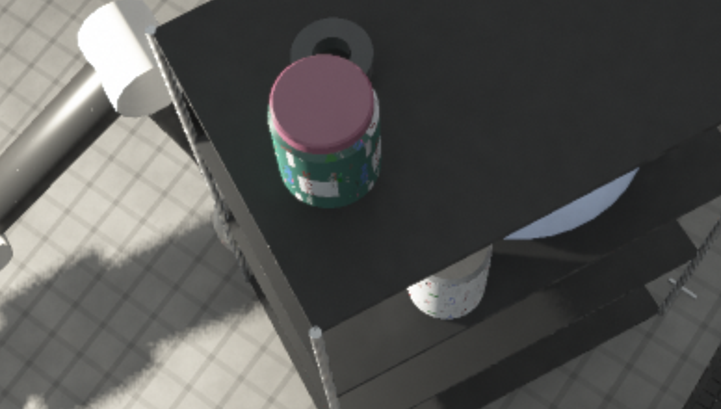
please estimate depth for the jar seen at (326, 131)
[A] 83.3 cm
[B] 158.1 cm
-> A
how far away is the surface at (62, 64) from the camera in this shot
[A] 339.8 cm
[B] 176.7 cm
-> B
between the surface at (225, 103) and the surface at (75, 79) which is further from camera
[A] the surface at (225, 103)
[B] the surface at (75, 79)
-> B
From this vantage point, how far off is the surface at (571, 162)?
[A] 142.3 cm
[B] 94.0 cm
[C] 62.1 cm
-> B
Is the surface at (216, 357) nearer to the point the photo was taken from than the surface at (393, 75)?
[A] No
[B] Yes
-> A
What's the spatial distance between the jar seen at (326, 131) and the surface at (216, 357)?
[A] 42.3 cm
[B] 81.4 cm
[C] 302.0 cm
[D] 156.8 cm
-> B
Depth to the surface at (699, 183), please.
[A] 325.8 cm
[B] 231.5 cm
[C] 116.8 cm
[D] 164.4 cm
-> C
